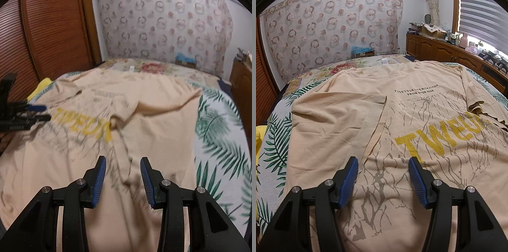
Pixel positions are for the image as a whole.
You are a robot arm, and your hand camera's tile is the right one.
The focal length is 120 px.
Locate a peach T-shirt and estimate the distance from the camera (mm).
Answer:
(424, 116), 164 mm

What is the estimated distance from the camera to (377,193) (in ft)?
0.312

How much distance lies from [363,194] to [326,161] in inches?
2.24

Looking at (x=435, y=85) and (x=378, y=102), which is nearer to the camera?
(x=378, y=102)

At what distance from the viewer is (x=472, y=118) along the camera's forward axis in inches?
6.33

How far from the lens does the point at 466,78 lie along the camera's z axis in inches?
9.87

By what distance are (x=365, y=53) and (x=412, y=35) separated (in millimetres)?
900

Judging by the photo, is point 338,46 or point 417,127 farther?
point 338,46

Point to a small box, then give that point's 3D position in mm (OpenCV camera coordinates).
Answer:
[363,51], at (-291, -1132, 1548)

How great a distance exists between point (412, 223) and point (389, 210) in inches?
0.98

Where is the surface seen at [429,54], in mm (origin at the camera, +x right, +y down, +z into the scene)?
(695, -1076, 1444)

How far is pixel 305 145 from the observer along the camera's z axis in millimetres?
133

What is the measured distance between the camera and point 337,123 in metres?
0.156

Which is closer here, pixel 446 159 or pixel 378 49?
pixel 446 159

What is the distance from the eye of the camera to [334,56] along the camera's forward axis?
5.121 feet

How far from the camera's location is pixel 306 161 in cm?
11.8

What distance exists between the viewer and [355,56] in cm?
154.3

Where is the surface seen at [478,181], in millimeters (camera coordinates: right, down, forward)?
(113, 64, 94)

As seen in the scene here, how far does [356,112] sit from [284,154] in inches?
5.14

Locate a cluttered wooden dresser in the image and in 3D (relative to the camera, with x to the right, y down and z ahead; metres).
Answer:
[453, 52], at (0.858, -0.902, 1.055)
